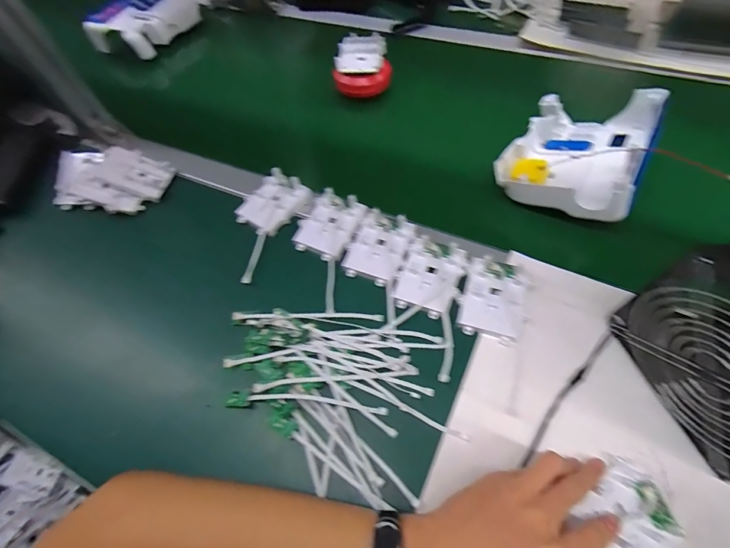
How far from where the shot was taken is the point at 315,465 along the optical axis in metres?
0.328

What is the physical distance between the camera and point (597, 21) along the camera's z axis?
1.974 ft

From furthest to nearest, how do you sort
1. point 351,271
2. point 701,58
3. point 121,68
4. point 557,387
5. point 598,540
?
point 121,68
point 701,58
point 351,271
point 557,387
point 598,540

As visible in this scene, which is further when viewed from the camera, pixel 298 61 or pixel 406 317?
pixel 298 61

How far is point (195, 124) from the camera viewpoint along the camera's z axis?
805mm

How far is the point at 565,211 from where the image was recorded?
1.341ft

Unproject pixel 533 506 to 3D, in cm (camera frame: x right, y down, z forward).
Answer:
(11.4, 15.8, 24.8)

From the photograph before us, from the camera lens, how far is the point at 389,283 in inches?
15.92

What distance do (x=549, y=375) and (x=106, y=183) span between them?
0.578m

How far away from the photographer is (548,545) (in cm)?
23.0

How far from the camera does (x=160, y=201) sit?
0.507 metres

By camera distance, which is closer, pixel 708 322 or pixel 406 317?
pixel 708 322

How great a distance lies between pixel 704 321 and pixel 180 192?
1.924 ft

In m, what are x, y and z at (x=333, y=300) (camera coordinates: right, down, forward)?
(-0.034, 0.029, 0.405)

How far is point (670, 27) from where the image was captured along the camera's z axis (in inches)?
22.96

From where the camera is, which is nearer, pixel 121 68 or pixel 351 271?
pixel 351 271

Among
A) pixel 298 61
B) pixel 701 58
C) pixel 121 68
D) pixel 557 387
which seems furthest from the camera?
pixel 298 61

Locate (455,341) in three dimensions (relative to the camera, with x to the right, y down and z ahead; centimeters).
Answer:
(9.2, 6.8, 37.2)

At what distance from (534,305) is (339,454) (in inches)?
9.49

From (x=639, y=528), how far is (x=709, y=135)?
54.6 cm

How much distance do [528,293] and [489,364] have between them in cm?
8.5

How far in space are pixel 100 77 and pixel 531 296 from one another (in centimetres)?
70.2

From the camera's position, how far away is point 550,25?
62.1 centimetres
